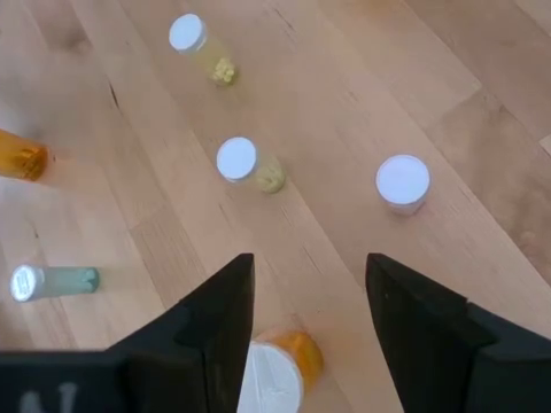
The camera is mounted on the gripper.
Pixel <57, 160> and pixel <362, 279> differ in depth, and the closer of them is pixel <362, 279>.
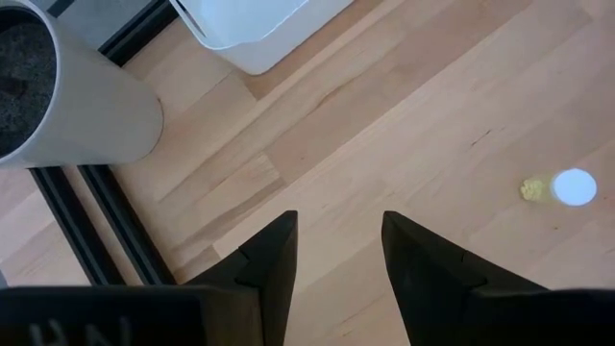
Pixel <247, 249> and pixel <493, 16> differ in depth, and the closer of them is pixel <247, 249>.
